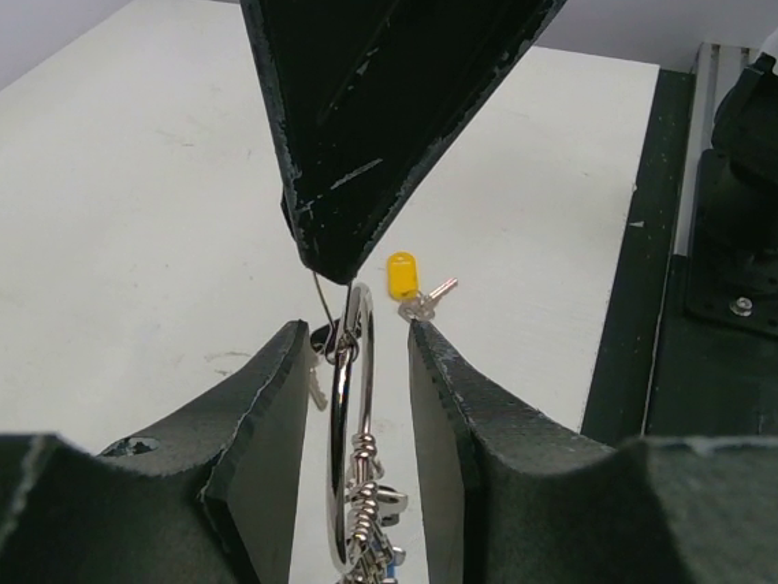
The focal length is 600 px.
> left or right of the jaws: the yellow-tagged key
right
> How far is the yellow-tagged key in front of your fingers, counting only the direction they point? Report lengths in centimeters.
21.4 centimetres
